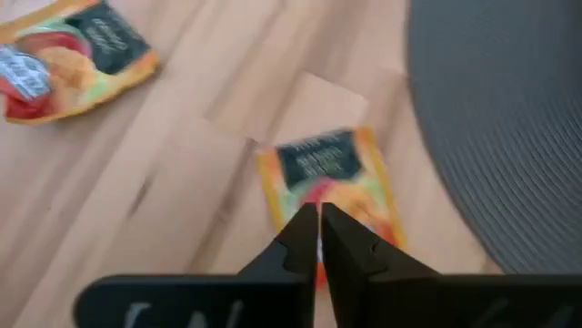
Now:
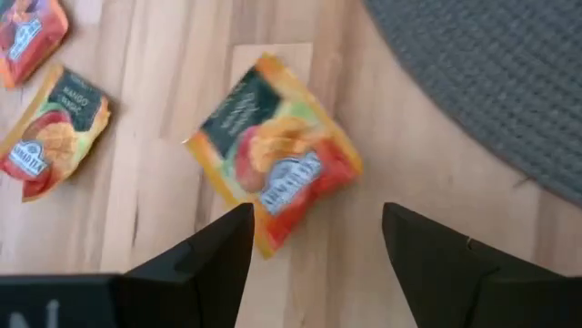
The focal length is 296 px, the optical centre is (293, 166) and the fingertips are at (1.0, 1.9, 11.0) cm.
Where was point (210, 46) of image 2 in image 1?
[280, 60]
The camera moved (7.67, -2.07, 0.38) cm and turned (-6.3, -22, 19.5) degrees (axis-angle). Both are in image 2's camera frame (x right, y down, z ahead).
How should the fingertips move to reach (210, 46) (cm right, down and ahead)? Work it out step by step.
Match in image 1: (280, 60)
Lens distortion: small
Corrected for the turn = (280, 60) rotated by (6.3, 22, -19.5) degrees = (353, 9)
Disparity in x = 353 - 210 = 143 px
Pixels from centre = 353 - 293 = 60 px
Depth = (focal length · move right - pixels from centre · move ahead) / disparity = (296 · 7.67 - 60 · 0.38) / 143 = (2270.32 - 22.8) / 143 = 2247.52 / 143 = 15.7 cm
Right of the camera = (x - centre x) · depth / focal length = (210 - 293) · 15.7 / 296 = -4.4 cm
Down from the camera = (y - centre y) · depth / focal length = (46 - 166) · 15.7 / 296 = -6.4 cm
From the fingertips = (right, down, depth) - fingertips = (-4.4, -6.4, 15.7) - (1.0, 1.9, 11.0) = (-5.4, -8.3, 4.7) cm
Between the fingers? no
